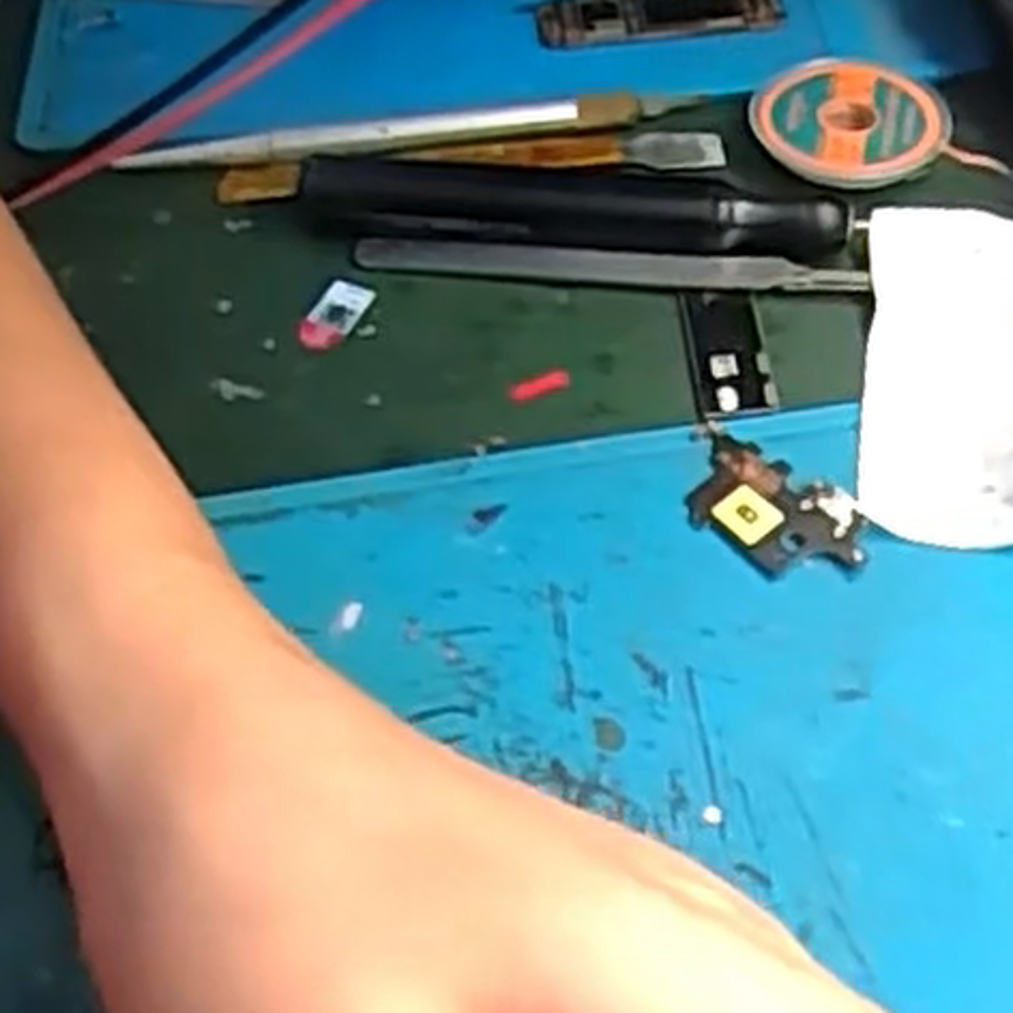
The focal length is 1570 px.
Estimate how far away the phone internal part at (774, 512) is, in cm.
30.1
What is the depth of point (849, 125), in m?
0.366
